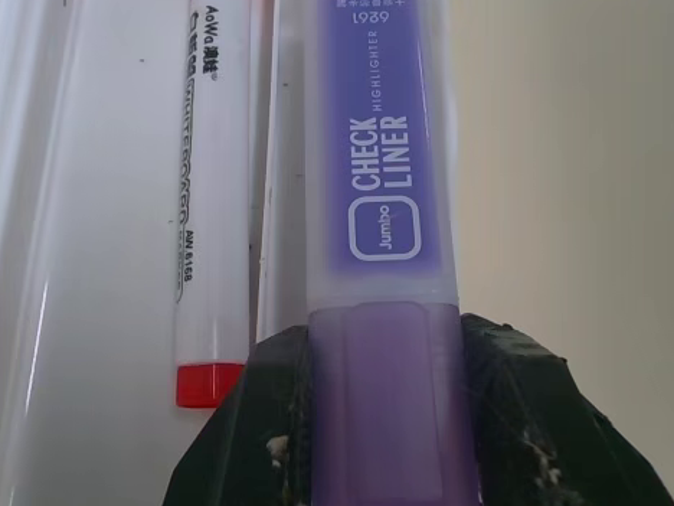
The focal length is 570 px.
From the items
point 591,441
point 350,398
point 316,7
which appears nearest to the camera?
point 591,441

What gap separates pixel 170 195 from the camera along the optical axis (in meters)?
0.129

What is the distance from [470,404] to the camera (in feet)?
0.280

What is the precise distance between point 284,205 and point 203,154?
0.021 metres

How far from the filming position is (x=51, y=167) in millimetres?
128

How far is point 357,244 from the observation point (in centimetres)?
9.4

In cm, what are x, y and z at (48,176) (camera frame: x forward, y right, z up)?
(12.7, -6.4, 1.7)

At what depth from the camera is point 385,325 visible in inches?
3.52

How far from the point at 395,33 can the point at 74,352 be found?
90 millimetres

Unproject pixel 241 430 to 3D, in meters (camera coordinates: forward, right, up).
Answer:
(0.066, -0.011, -0.021)

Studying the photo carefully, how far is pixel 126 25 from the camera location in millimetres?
141

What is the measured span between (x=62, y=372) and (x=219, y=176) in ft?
0.174

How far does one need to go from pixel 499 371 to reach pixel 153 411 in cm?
7.4

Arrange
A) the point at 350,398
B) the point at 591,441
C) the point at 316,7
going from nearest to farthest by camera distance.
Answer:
the point at 591,441 < the point at 350,398 < the point at 316,7

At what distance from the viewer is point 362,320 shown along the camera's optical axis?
0.296 ft

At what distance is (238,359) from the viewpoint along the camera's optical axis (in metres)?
0.116

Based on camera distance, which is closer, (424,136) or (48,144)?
(424,136)

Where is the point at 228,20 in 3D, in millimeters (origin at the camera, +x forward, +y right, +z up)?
(138, -25, 54)

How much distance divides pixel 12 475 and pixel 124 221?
0.184 ft

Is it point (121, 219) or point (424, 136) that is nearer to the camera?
point (424, 136)

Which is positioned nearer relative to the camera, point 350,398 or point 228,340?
point 350,398

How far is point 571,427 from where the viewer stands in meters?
0.063

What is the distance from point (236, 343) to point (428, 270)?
4.6 centimetres
